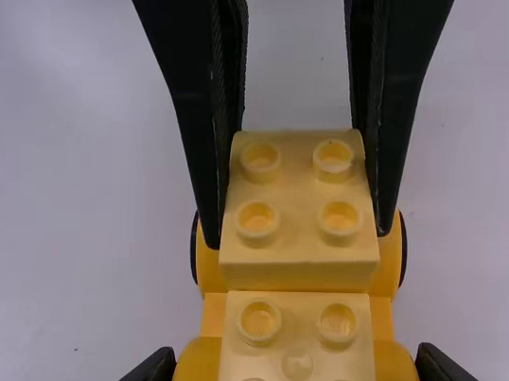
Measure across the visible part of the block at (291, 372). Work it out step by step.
Real span ≈ 3.1 cm
Edges: (219, 372), (375, 372)
Span in pixels = 375 − 219 = 156 px
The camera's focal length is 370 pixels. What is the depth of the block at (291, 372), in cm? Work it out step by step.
Distance = focal length × real span ÷ span in pixels = 370 × 3.1 ÷ 156 = 7.4 cm
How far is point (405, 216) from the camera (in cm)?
13.7
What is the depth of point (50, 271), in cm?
12.5
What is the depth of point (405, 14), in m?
0.06
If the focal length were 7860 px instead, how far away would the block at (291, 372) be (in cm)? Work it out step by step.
Distance = focal length × real span ÷ span in pixels = 7860 × 3.1 ÷ 156 = 156.2 cm
